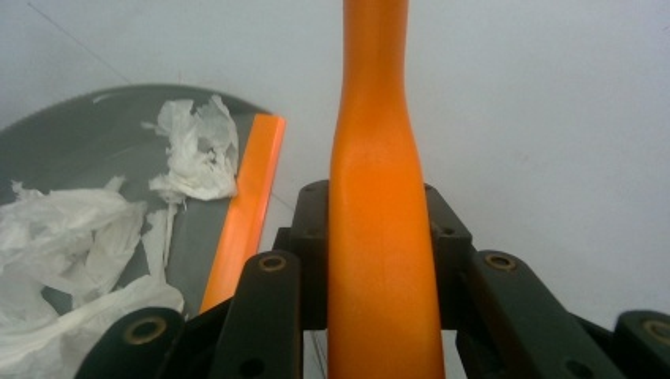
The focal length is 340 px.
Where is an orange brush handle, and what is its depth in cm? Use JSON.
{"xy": [384, 343], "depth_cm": 6.4}
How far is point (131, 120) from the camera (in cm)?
19.0
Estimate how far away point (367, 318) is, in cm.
6.7
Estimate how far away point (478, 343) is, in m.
0.07
